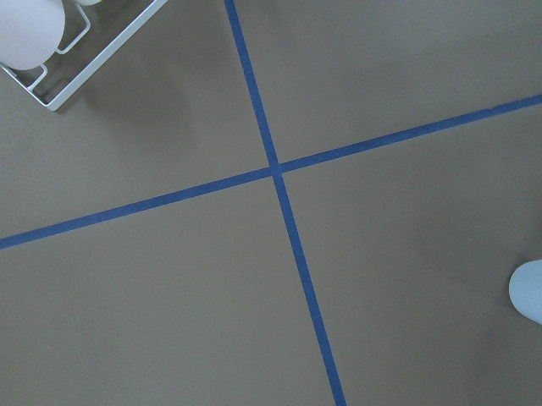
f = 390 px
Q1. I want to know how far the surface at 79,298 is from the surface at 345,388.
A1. 0.278 m

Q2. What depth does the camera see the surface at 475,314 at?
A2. 0.392 m

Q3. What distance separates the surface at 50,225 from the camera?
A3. 0.399 m

